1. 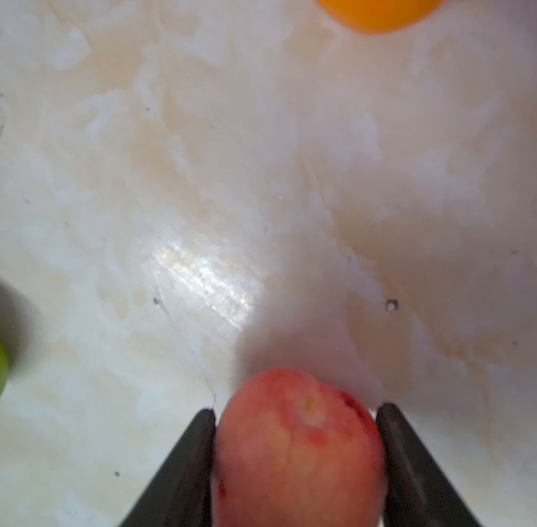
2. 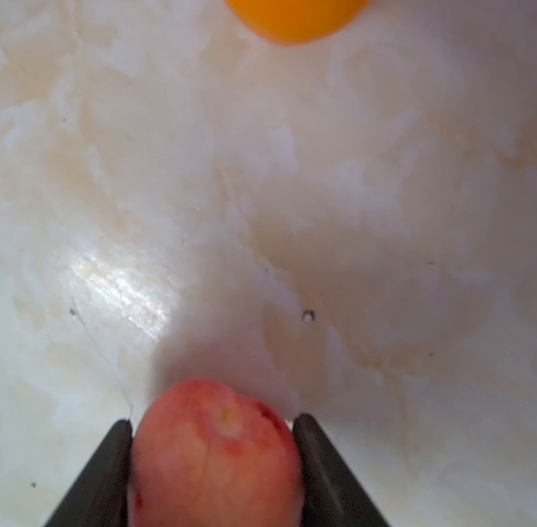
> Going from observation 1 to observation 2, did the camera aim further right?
yes
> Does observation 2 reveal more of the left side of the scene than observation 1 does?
no
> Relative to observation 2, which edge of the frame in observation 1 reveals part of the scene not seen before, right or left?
left
